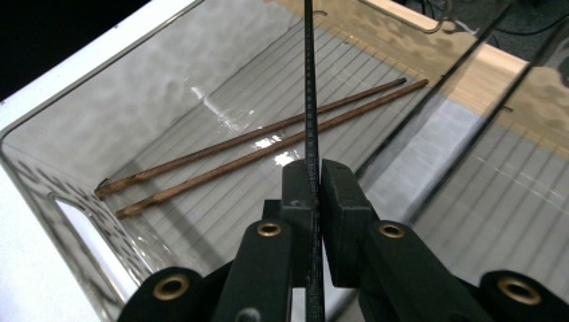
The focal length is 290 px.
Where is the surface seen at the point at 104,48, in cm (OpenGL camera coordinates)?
(-18.0, 11.2, -29.0)

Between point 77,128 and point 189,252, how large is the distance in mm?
106

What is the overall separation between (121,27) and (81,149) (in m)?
0.176

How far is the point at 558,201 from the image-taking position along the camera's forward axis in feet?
0.603

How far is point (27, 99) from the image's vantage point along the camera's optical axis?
26.7cm

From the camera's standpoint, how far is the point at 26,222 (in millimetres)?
213

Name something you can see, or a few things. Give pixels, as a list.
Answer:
- black chopstick (309,81)

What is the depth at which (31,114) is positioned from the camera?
15.9 centimetres

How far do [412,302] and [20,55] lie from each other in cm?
38.6

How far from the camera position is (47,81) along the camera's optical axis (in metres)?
0.276

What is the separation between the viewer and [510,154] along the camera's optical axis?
201 millimetres

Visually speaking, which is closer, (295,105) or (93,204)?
(93,204)

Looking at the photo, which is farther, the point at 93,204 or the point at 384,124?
the point at 384,124

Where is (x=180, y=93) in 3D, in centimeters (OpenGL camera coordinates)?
(-8.0, 5.3, -22.6)

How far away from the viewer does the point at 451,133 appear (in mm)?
211

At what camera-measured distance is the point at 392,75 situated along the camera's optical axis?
23.8 cm

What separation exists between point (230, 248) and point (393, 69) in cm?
19.0

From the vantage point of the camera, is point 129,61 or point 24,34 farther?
point 24,34
